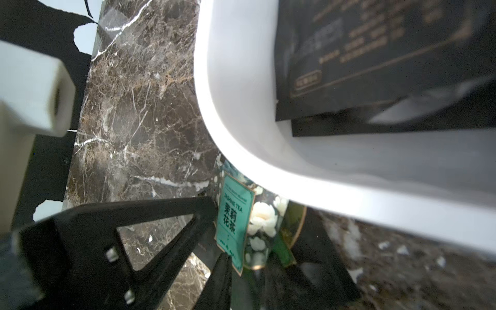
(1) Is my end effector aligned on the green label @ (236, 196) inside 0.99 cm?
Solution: No
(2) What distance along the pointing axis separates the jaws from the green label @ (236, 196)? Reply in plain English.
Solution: Roughly 2.3 cm ahead of the tips.
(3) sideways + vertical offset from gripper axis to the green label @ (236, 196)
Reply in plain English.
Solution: You'd move 0.6 cm to the left and 2.1 cm up.
